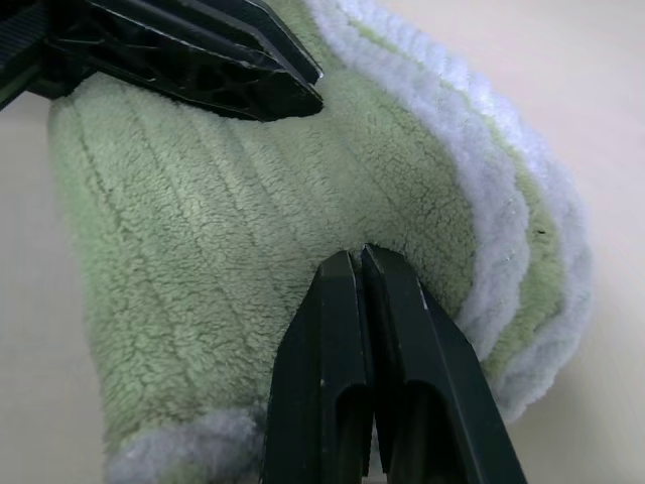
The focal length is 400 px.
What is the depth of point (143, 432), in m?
0.063
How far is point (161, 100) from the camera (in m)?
0.112
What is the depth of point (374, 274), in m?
0.074
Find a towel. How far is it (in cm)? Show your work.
Location: (205, 217)
Edge pixels: (82, 270), (572, 186)
Apparent span = sqrt((572 - 82)^2 + (270 - 186)^2) = 497 px
True span: about 10.6 cm
Distance from the camera = focal length * true span / apparent span = 400 * 10.6 / 497 = 8.5 cm
